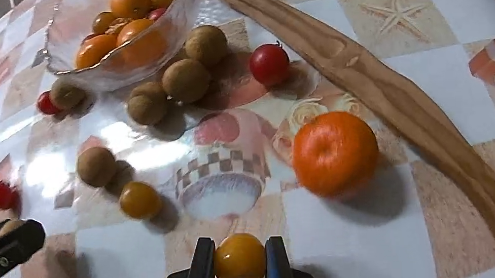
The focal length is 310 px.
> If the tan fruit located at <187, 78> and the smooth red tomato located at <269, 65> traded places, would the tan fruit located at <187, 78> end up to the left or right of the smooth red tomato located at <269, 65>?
right
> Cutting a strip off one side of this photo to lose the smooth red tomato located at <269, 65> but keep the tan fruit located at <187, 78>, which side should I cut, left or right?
right
